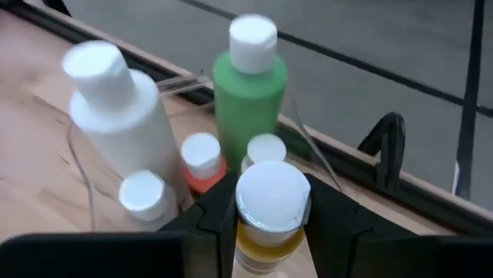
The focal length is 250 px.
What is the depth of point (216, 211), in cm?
7.0
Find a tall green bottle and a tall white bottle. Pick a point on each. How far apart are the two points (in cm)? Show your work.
Tall green bottle: at (249, 70), depth ≈ 15.1 cm
Tall white bottle: at (119, 115), depth ≈ 13.5 cm
Gap across the image ≈ 7.6 cm
Depth gap = 15.1 - 13.5 = 1.6 cm
Total distance = √(gap across the image² + depth gap²) = √(7.6² + 1.6²) = 7.8 cm
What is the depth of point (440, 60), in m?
1.767
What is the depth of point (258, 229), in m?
0.081
